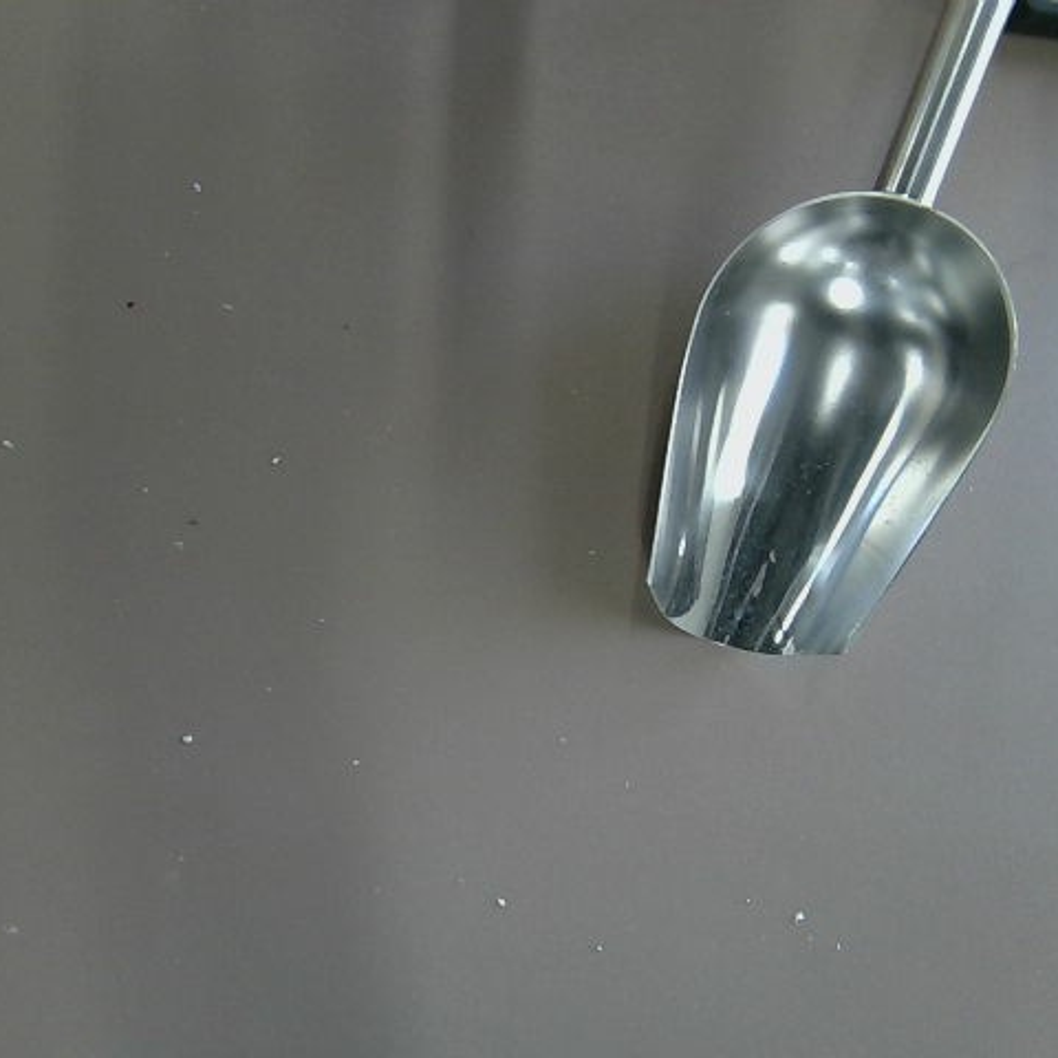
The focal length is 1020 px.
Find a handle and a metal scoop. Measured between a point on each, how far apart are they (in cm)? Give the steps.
Handle: at (937, 98), depth ~ 29.8 cm
Metal scoop: at (849, 358), depth ~ 32.5 cm
Offset across the image ~ 7.4 cm
Depth offset = 32.5 - 29.8 = 2.7 cm
Straight-line distance = sqrt(offset across the image**2 + depth offset**2) = sqrt(7.4**2 + 2.7**2) = 7.9 cm
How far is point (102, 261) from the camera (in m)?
0.332
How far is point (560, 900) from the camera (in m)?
0.350
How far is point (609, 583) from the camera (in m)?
0.347
